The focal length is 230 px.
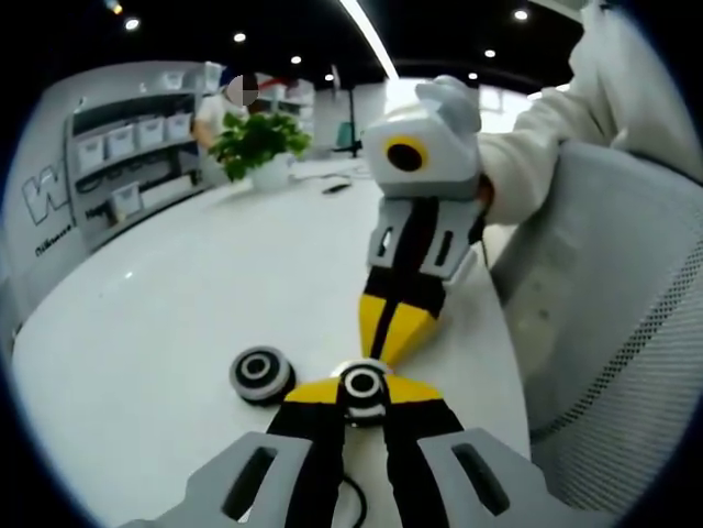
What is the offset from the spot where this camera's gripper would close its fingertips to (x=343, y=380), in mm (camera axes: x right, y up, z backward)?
(-12, -5, -9)

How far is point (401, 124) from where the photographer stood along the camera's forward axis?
10.9 cm

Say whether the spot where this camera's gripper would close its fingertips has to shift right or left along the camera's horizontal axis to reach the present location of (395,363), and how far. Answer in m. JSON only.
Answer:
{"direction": "right", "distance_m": 0.024}

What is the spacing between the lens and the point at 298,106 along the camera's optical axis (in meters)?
3.453

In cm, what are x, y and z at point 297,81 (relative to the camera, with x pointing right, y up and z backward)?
(-114.1, 353.0, -323.4)

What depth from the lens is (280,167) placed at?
728 mm

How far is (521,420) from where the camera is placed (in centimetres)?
10.0

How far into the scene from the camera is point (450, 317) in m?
0.194

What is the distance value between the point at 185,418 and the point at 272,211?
47.3 centimetres

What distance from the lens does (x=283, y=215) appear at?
476mm

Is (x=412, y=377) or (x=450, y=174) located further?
(x=412, y=377)

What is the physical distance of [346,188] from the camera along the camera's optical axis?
674 mm

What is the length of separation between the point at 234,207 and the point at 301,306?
0.532 metres

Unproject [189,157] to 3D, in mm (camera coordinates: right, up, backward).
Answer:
(-2064, 1372, -2068)

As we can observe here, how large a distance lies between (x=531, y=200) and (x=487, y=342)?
148 mm

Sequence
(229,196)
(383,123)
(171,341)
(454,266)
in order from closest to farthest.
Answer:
(383,123) < (454,266) < (171,341) < (229,196)

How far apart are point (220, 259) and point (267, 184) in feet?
1.694

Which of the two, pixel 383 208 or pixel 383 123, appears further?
pixel 383 208

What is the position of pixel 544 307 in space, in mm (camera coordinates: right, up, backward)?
(183, -37, -173)

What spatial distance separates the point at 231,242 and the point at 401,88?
532.1cm

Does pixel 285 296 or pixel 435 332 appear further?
pixel 285 296

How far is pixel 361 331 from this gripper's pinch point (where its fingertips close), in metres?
0.045

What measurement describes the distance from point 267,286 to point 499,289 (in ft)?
0.893

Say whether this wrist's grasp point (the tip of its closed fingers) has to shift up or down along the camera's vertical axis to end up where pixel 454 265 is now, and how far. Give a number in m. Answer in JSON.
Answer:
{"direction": "up", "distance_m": 0.061}

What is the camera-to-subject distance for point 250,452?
0.157ft

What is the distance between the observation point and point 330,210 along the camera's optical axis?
0.481m

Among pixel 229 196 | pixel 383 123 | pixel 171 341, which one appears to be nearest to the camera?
pixel 383 123
